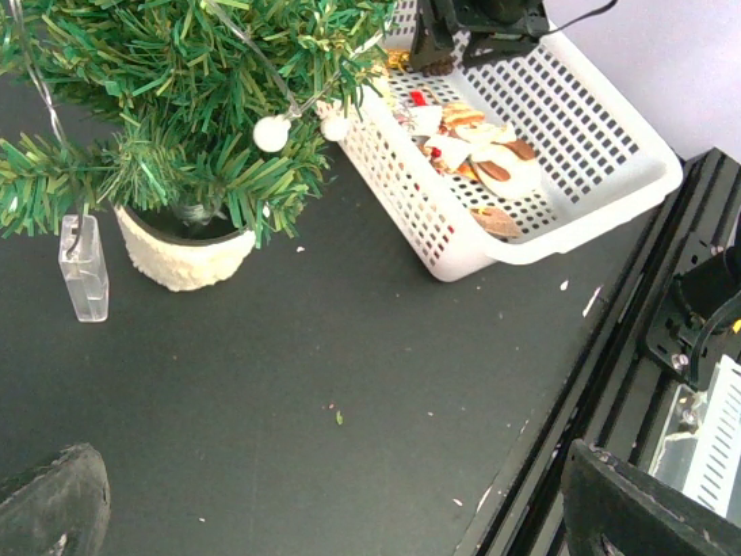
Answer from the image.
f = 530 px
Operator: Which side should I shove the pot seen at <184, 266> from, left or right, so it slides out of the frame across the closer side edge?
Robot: Right.
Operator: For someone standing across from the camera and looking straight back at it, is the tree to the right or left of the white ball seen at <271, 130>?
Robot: Right.
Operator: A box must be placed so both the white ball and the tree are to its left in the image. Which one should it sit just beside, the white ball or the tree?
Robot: The white ball.
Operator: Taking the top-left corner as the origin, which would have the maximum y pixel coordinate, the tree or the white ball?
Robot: The white ball.
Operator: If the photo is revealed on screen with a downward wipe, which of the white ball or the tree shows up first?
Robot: The tree.
